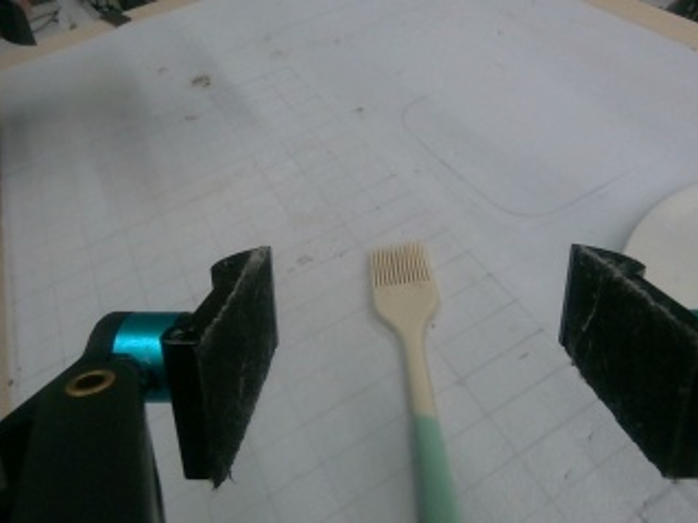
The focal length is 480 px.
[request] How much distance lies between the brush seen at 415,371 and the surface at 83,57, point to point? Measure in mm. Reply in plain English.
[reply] A string stretched from the brush seen at 415,371 to the surface at 83,57 would measure 472 mm.
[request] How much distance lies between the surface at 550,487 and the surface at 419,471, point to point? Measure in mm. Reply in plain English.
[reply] A string stretched from the surface at 550,487 to the surface at 419,471 would measure 51 mm.
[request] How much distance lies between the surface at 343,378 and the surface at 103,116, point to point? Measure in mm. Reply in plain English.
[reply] A string stretched from the surface at 343,378 to the surface at 103,116 would measure 324 mm.
